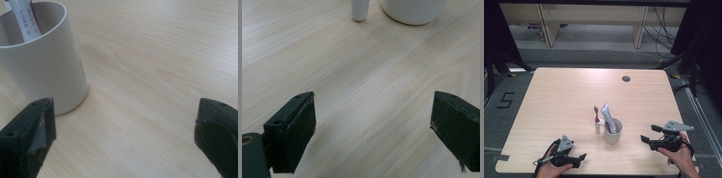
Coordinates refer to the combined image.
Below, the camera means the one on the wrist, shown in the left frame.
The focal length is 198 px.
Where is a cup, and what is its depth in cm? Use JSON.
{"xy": [39, 63], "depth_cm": 16.8}
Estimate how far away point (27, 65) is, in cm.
16.6
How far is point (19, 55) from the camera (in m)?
0.157
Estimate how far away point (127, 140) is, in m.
0.189
